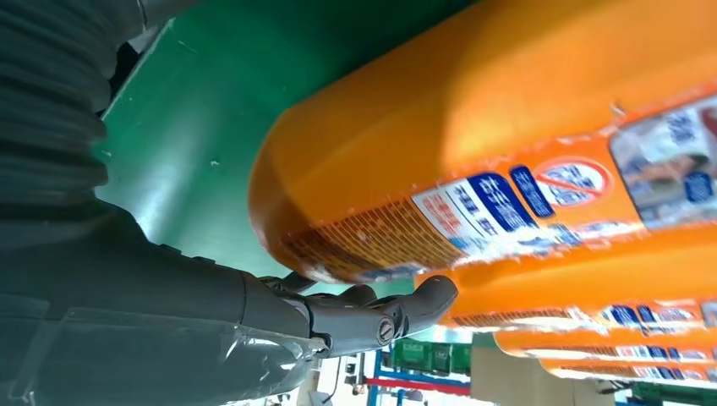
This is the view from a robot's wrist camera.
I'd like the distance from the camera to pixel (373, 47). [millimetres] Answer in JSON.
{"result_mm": 144}
